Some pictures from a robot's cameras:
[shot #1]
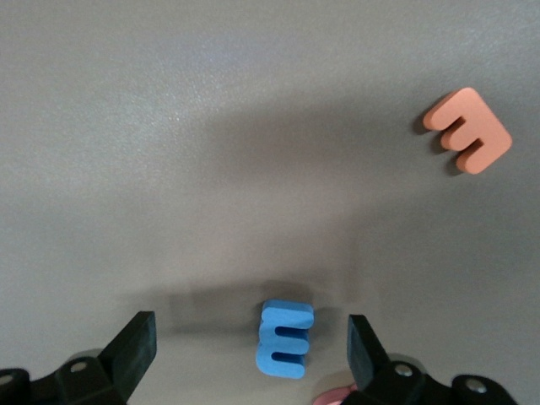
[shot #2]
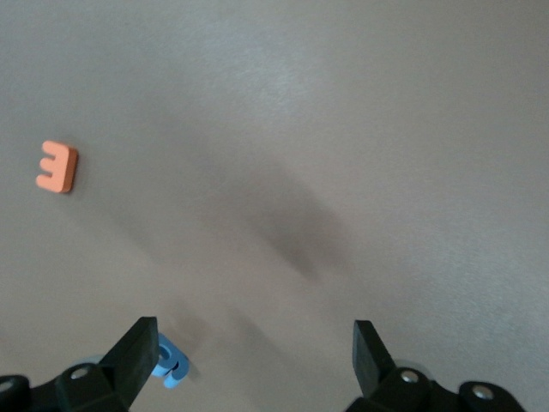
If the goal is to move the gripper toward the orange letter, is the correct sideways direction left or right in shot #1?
right
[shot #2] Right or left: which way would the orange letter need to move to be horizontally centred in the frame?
right
